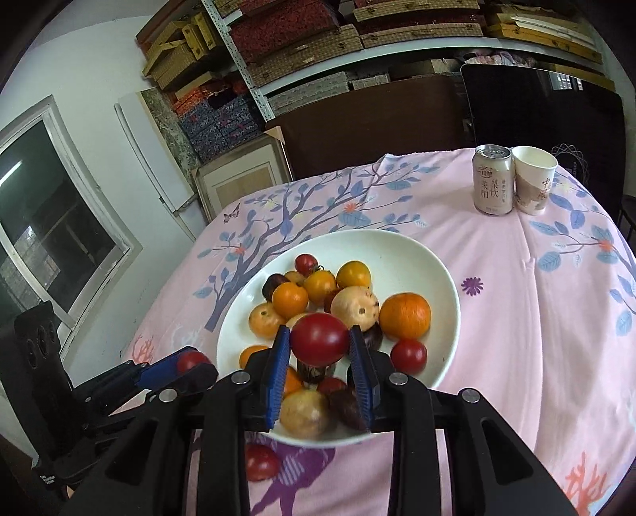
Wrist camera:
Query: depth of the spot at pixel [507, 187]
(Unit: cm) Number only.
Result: 24.2
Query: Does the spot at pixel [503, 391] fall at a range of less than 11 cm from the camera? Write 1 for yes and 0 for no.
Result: 0
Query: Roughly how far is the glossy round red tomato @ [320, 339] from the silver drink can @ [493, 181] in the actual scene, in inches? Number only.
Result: 11.8
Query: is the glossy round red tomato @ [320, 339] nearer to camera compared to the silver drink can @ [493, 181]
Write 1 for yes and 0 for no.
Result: 1
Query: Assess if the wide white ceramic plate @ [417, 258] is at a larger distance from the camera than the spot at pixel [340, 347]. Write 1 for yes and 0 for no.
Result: 1
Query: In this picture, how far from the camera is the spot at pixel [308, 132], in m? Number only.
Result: 1.010
